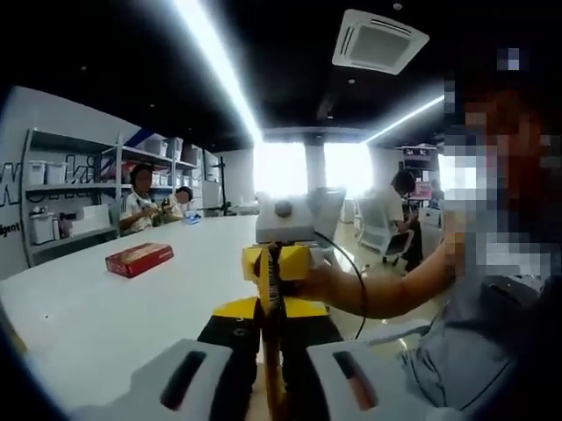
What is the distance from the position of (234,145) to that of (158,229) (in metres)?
4.336

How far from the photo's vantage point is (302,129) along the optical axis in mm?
4581

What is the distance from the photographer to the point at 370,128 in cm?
423.9

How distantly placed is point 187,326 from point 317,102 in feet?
13.167

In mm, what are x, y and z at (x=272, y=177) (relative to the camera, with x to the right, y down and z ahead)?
(-106, -970, 5102)

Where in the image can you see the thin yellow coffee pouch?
[273,281]

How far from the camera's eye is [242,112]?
3326 mm

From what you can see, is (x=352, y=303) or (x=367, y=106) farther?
(x=367, y=106)

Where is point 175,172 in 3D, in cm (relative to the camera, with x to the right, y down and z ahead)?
(-214.1, -85.3, 346.9)

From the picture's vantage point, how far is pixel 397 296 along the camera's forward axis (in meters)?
0.287

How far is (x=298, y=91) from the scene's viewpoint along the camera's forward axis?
2.889m

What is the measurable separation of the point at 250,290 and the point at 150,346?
264 mm

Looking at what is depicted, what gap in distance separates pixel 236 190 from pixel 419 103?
200.88 inches

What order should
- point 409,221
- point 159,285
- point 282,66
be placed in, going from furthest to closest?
point 282,66, point 409,221, point 159,285

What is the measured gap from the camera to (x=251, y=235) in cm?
102.2

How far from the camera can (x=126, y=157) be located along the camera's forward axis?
7.554ft

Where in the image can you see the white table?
(105, 307)

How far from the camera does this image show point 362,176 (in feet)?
16.453

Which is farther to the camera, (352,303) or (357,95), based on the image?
(357,95)
